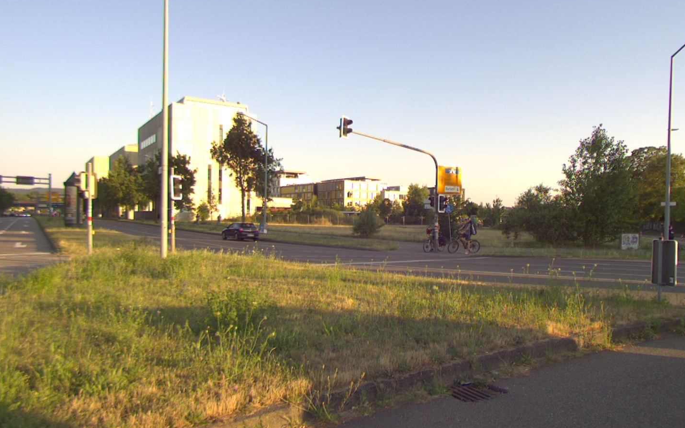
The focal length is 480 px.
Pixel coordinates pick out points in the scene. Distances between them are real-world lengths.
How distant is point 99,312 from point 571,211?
29.0 m

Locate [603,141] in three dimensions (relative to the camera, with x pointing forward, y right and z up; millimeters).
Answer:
(29684, 16869, 4538)

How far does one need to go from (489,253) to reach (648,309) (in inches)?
660

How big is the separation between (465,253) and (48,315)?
21116 millimetres

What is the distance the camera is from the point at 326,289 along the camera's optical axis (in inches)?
337

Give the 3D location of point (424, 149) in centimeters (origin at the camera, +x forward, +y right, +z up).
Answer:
(2547, 448, 334)

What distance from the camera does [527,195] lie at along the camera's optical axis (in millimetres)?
30701

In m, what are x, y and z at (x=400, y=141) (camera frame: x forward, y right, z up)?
(24.29, 3.00, 3.55)

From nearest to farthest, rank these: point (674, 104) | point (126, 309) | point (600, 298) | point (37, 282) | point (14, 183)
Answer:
point (126, 309) < point (600, 298) < point (37, 282) < point (674, 104) < point (14, 183)

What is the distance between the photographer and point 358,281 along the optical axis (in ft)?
32.2

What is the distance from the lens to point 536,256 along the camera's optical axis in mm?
22000

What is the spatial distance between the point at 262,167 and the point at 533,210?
2633 centimetres

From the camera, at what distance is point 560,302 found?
7176 mm

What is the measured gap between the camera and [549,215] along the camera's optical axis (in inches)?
1143

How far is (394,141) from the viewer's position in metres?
24.1

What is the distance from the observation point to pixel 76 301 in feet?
24.5

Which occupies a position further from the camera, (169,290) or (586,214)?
(586,214)

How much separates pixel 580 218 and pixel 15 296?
30.8 m

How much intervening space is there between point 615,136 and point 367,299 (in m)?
28.5

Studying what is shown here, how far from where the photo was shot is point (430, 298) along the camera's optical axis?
764 cm

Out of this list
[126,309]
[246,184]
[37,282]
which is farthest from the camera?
[246,184]

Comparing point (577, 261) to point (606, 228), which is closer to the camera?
point (577, 261)

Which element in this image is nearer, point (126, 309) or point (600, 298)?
point (126, 309)
